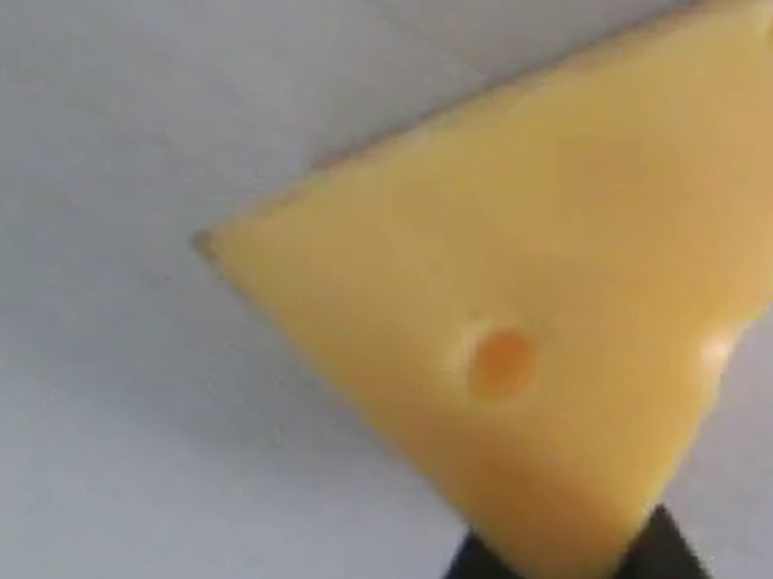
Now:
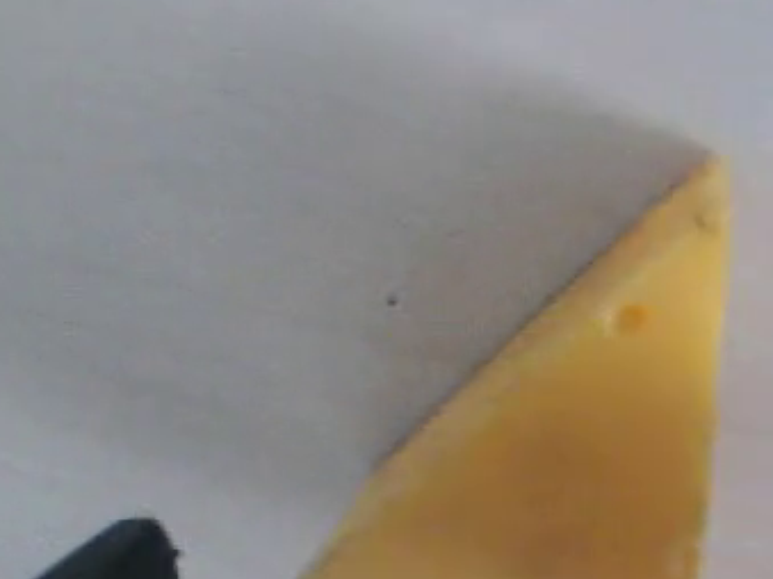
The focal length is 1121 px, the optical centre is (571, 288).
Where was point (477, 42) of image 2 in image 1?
out of view
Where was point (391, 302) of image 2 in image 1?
out of view
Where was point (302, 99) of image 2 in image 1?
out of view
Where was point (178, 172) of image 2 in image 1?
out of view
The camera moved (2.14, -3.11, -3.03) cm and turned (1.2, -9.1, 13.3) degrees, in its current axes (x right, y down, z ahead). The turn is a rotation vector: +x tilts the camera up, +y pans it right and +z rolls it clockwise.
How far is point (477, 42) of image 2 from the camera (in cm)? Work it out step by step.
In image 1: out of view, so can't triangulate
Depth by eye ≈ 14.6 cm
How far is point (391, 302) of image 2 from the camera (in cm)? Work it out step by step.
In image 1: out of view, so can't triangulate
Depth by eye ≈ 15.6 cm
